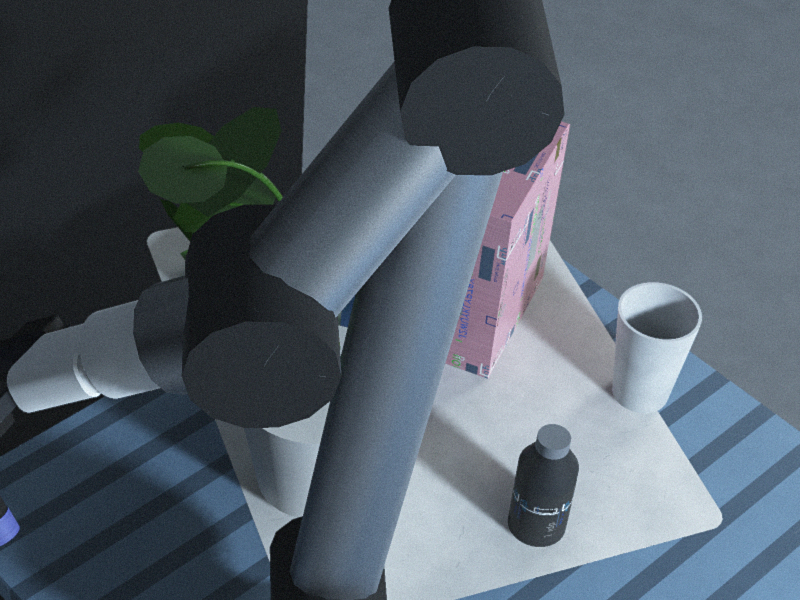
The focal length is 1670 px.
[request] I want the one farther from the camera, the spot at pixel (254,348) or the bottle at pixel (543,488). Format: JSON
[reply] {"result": "bottle at pixel (543,488)"}
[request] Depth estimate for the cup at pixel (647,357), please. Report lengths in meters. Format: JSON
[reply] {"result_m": 1.6}
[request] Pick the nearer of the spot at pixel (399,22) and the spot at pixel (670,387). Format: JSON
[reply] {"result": "spot at pixel (399,22)"}
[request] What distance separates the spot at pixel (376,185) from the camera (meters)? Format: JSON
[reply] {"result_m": 1.0}
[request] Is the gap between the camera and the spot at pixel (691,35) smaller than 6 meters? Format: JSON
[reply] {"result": true}
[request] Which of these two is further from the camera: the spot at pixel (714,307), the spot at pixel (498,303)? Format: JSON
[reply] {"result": "spot at pixel (714,307)"}
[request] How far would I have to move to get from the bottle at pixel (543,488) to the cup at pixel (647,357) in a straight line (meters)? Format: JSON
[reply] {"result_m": 0.2}
